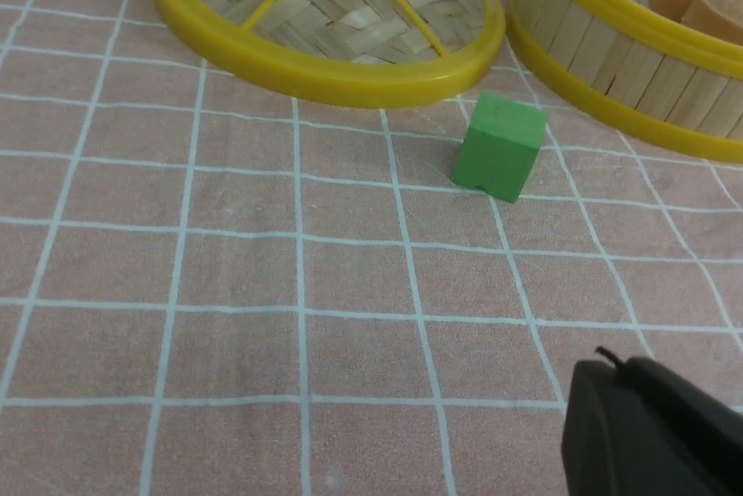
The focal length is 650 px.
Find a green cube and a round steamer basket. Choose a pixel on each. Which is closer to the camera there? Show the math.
Green cube: at (502, 140), depth ≈ 30.0 cm
Round steamer basket: at (358, 41), depth ≈ 35.5 cm
Depths: 30.0 < 35.5
Closer to the camera: green cube
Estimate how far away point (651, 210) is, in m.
0.34
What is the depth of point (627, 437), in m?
0.09
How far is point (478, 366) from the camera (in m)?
0.25
